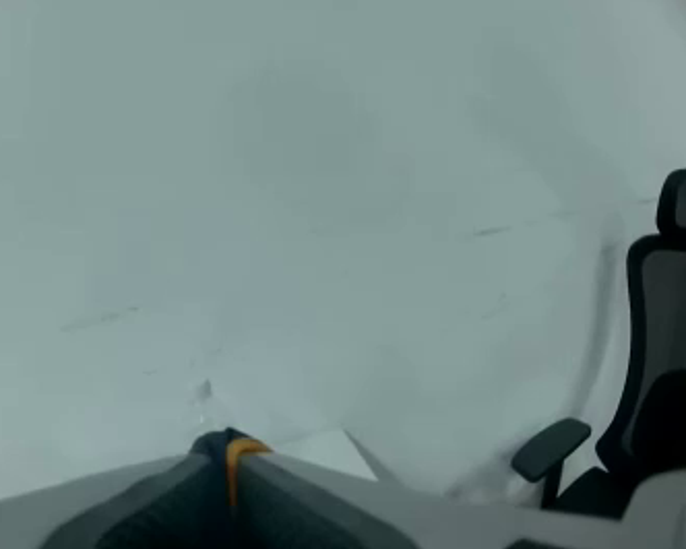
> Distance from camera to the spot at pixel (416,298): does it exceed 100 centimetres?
no
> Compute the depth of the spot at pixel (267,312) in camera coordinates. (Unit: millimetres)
507 millimetres
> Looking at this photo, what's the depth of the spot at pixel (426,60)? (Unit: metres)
0.570 metres
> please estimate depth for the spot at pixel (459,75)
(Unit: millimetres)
595 millimetres
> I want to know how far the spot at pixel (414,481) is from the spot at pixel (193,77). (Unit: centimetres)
90.9 centimetres
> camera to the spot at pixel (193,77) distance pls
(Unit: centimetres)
43.7 centimetres
